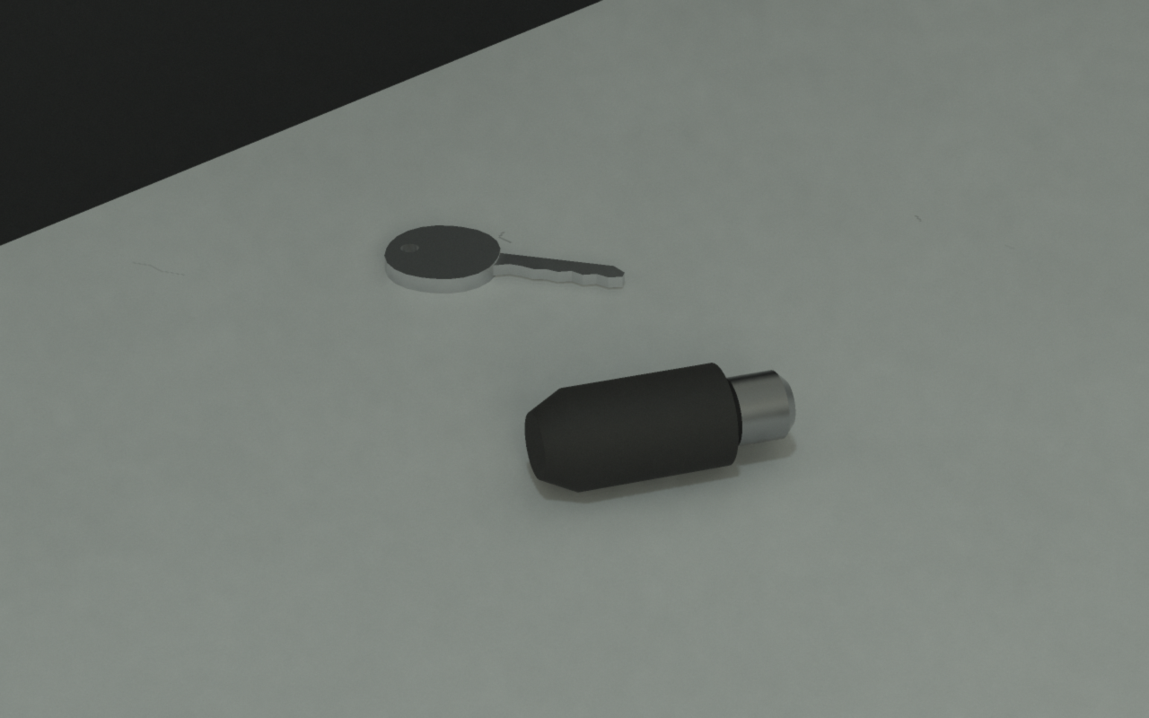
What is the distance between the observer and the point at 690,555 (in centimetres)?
55.4

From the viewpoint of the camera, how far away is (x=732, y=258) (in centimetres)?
65.6

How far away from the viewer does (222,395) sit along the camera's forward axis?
1.984ft

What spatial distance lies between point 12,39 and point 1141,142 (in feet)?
1.280

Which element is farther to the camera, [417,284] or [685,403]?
[417,284]

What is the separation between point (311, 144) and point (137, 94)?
0.945ft

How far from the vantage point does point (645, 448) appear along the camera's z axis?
564 millimetres

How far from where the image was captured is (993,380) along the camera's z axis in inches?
24.01

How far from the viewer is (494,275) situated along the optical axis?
25.52 inches

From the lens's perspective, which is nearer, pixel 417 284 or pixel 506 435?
pixel 506 435

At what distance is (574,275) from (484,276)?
0.020m

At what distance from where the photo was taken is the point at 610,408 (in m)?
0.563

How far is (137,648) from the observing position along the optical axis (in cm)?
52.8

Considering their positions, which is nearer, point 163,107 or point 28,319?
point 28,319

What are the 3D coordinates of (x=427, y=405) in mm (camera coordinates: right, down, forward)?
(-30, 9, 601)

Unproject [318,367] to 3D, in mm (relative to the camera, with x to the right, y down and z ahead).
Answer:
(-53, 2, 615)

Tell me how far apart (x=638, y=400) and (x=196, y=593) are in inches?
3.61
